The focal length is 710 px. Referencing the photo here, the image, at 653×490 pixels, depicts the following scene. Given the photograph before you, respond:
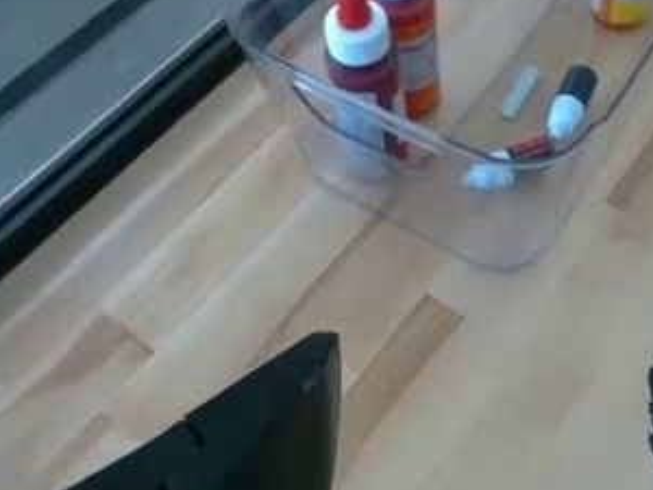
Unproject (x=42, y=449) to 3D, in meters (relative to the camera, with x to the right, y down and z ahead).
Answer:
(-0.131, 0.096, 0.354)

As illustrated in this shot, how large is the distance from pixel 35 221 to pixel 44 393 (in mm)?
94

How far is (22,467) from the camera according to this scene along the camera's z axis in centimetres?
35.2

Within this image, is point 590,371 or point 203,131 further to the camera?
point 203,131

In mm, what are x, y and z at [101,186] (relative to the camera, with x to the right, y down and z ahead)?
(-123, -33, 418)

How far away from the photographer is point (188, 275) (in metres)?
0.38

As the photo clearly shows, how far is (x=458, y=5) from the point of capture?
1.436 feet

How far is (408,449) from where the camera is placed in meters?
0.32

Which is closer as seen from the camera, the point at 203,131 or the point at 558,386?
the point at 558,386

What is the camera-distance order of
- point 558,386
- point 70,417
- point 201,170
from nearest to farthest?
point 558,386 < point 70,417 < point 201,170

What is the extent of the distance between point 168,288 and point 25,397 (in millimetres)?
84

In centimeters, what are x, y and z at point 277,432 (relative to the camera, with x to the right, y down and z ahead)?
(-0.5, 1.9, 7.4)

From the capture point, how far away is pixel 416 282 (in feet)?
1.16

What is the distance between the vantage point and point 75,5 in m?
1.75

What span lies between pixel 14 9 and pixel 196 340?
5.506ft

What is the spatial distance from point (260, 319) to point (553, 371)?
0.15 meters

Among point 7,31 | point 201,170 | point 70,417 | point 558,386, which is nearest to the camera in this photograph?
point 558,386

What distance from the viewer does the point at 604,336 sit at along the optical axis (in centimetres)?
32.1

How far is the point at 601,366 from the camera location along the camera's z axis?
1.031 ft

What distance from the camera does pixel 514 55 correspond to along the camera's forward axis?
41.0 centimetres

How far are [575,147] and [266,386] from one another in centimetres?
31.8

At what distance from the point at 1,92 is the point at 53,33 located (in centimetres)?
18.2

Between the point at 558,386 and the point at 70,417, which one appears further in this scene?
the point at 70,417
